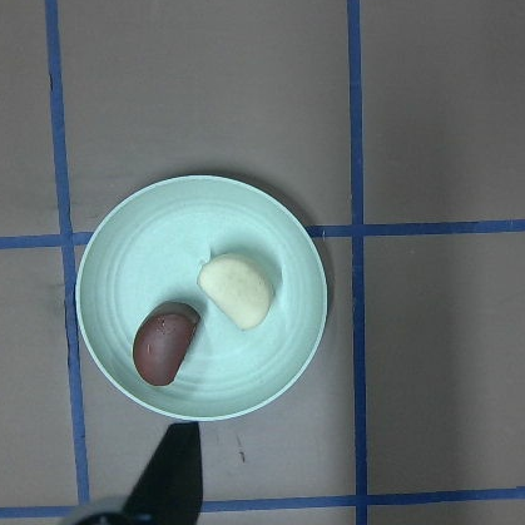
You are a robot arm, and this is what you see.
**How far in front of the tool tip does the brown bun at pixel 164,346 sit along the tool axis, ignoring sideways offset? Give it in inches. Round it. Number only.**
11

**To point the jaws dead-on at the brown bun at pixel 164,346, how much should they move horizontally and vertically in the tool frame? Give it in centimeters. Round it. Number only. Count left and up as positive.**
[14, -7]

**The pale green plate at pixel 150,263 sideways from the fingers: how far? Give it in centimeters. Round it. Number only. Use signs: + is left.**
16

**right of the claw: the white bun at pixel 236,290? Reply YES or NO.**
NO

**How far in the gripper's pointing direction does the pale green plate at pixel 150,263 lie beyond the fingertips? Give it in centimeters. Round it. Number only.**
32

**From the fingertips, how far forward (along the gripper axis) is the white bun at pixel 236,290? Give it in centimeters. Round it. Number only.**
29

